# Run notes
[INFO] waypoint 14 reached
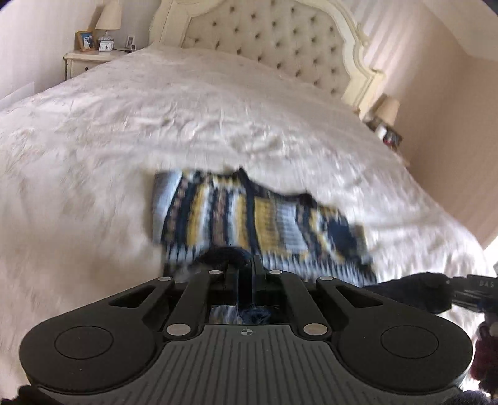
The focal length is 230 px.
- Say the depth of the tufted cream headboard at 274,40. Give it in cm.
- Looks like 131.5 cm.
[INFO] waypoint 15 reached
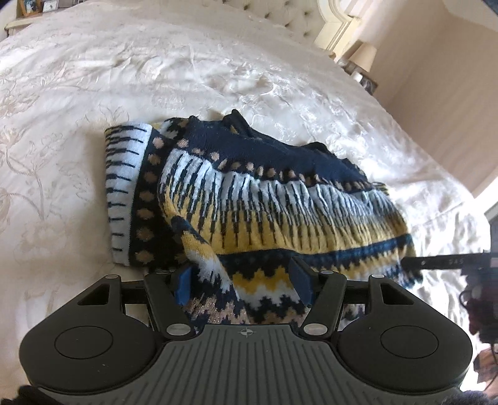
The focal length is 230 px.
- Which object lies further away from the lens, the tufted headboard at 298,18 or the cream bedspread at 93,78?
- The more distant is the tufted headboard.
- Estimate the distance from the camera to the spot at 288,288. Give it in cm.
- Approximately 16.8 cm.
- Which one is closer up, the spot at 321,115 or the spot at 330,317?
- The spot at 330,317, I think.
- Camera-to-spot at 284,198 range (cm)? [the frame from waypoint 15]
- About 23.1 cm from the camera.
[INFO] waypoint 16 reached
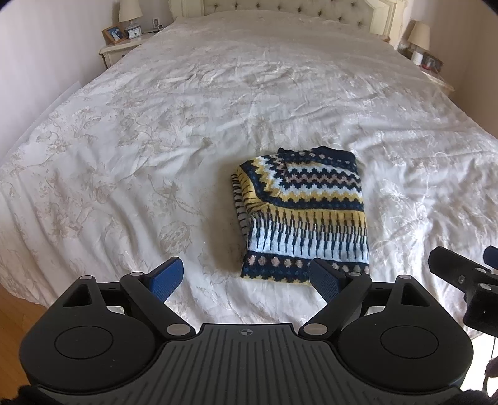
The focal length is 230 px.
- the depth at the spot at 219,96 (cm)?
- I'd say 49.0 cm.
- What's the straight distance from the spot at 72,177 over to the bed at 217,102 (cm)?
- Just about 33.6 cm.
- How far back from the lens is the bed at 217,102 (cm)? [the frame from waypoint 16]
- Estimated at 46.9 cm.
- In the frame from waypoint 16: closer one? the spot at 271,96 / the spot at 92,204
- Closer: the spot at 92,204
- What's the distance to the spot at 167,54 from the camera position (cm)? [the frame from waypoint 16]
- Estimated at 72.7 cm.
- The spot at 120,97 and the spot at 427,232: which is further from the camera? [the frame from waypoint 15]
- The spot at 427,232, I'd say.
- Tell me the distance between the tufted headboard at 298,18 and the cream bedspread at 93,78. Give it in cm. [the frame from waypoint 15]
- Around 157.6 cm, point to point.
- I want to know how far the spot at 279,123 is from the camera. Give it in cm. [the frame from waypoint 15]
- It's 37.1 cm away.
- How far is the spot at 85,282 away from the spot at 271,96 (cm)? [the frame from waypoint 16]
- Best guess: 52.9 cm.
